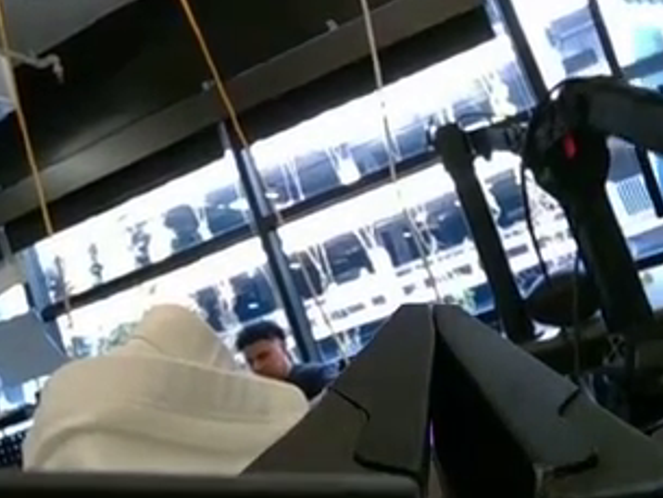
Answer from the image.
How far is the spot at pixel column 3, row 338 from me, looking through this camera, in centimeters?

360.6 centimeters

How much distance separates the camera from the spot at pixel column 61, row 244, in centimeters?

377.5 centimeters

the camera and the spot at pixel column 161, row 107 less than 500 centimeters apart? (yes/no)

Yes

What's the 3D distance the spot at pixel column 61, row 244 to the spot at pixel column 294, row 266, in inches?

51.0 inches

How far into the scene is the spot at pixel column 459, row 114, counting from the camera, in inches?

127.4 inches

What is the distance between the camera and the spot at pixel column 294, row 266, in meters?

3.481 meters

